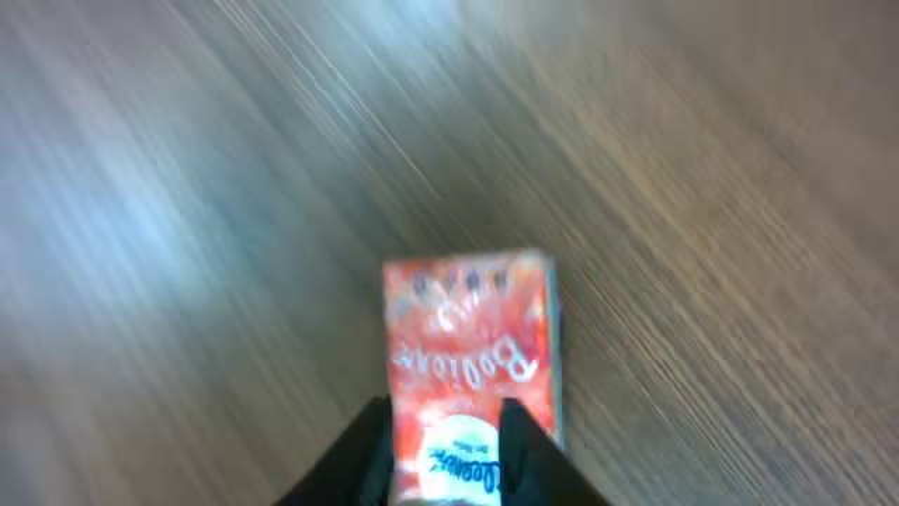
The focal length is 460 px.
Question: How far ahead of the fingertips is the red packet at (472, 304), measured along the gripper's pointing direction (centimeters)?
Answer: 4.0 centimetres.

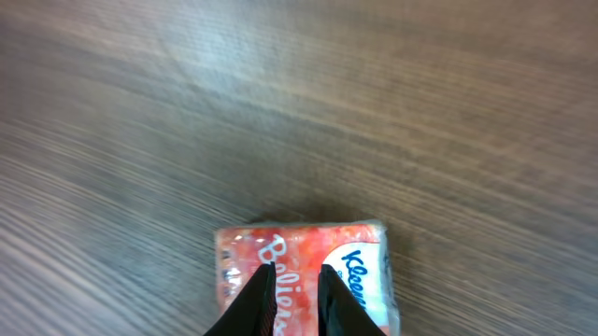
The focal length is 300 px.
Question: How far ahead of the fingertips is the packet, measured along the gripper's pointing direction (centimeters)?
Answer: 2.2 centimetres.

